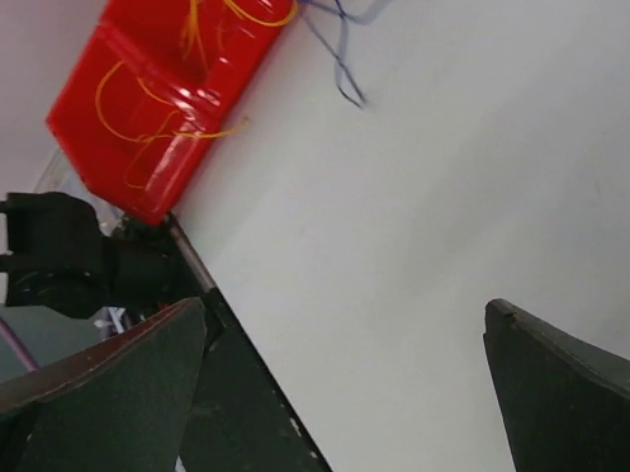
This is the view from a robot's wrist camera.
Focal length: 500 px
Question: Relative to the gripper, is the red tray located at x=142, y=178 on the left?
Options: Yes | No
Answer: Yes

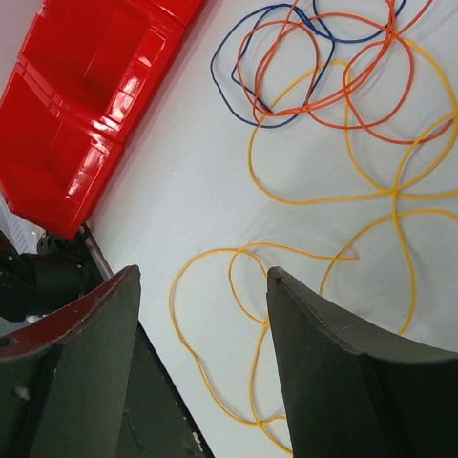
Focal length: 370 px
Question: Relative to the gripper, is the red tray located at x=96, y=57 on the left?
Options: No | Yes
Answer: Yes

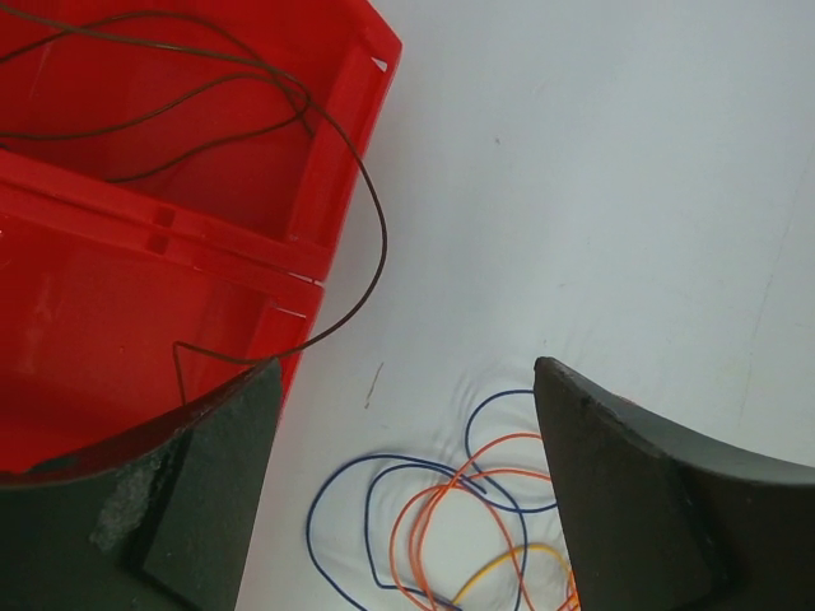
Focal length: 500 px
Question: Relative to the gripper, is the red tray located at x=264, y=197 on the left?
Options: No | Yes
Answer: Yes

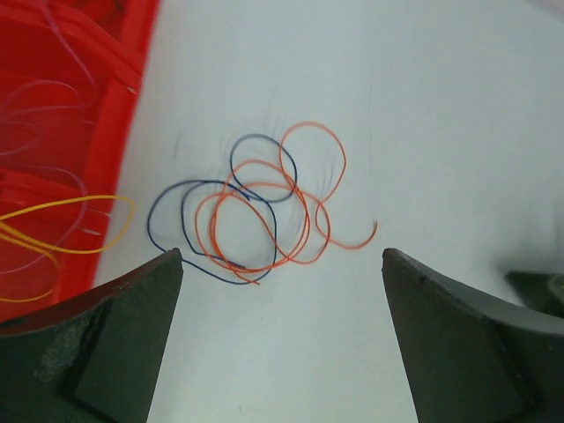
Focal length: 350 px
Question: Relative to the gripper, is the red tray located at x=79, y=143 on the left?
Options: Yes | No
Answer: Yes

